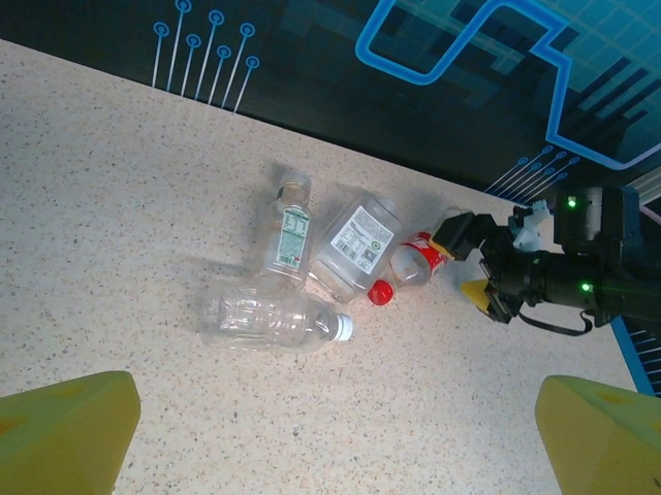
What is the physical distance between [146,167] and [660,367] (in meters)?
0.913

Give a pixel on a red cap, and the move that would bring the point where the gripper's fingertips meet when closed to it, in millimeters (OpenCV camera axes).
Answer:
(381, 293), offset (61, 22, 395)

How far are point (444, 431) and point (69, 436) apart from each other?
19.22 inches

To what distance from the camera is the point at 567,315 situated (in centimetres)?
70.7

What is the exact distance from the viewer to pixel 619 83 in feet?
1.909

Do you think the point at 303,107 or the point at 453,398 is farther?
the point at 303,107

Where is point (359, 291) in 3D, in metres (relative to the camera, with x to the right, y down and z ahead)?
(0.035, 0.052, 0.472)

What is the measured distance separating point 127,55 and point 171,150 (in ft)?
0.423

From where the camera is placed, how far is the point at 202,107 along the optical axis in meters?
0.552

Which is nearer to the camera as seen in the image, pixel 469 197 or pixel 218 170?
pixel 218 170

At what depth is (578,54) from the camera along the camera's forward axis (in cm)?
53.7

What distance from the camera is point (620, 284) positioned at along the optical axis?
0.359 metres

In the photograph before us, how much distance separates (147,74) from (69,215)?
22.3 centimetres

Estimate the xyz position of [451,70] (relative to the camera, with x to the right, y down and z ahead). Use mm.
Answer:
(166, -242, 547)

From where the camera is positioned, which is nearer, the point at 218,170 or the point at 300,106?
the point at 218,170

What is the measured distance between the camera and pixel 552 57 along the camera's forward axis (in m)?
0.537

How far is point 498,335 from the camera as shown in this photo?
604mm

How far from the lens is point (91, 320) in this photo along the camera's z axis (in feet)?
1.210
